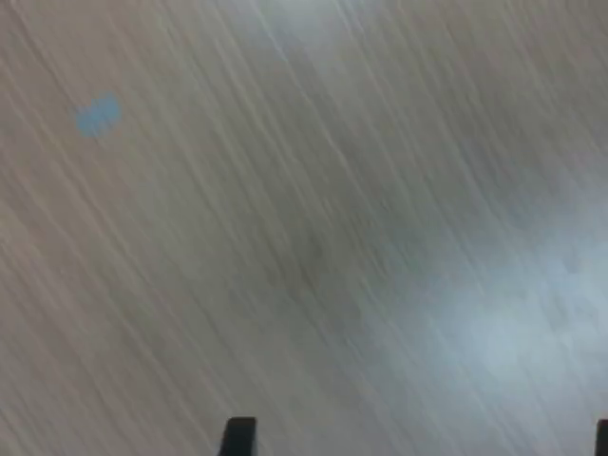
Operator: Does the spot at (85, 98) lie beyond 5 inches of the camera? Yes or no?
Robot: Yes
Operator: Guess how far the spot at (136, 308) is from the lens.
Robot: 31.5 centimetres
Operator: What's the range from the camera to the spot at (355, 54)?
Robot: 29.9 centimetres
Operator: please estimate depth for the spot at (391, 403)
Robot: 33.1 centimetres
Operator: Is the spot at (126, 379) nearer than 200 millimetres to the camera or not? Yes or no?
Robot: No
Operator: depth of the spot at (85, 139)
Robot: 30.0 centimetres
